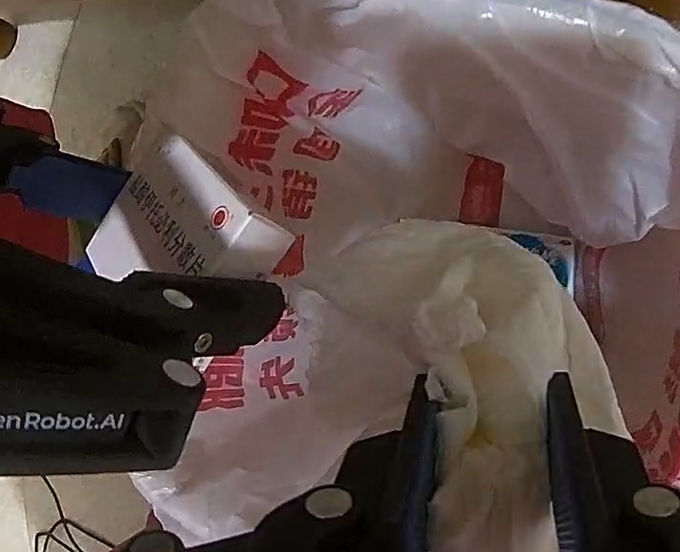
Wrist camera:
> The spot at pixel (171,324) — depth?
It's about 11.3 cm away.
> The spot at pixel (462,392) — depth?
It's about 11.2 cm away.
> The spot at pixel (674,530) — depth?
It's about 6.2 cm away.
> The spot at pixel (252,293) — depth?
It's about 14.5 cm away.
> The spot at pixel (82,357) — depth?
It's about 8.8 cm away.
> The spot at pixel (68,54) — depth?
It's about 59.3 cm away.
